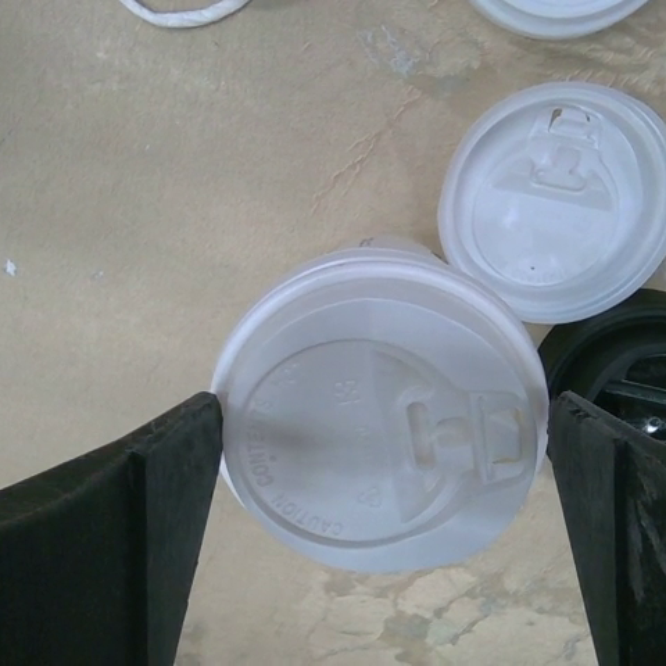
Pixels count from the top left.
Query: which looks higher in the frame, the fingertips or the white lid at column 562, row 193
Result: The white lid at column 562, row 193 is higher in the frame.
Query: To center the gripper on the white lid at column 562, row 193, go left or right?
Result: Going by the photo, right.
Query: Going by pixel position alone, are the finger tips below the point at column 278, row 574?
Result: No.
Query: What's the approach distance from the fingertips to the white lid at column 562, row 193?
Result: About 0.113 meters.
